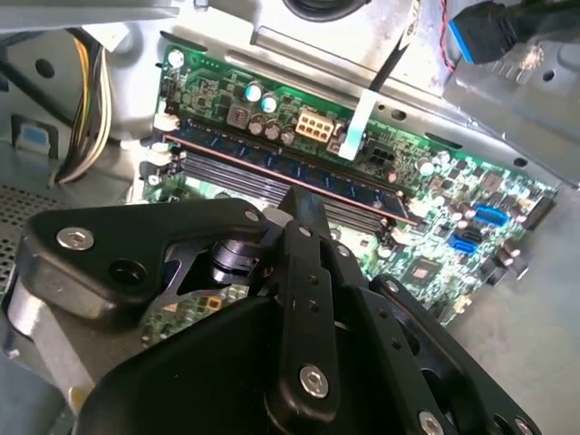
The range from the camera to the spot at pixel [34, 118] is 21.0 cm.
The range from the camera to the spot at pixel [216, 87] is 19.1 cm.
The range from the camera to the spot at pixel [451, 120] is 20.9 cm.
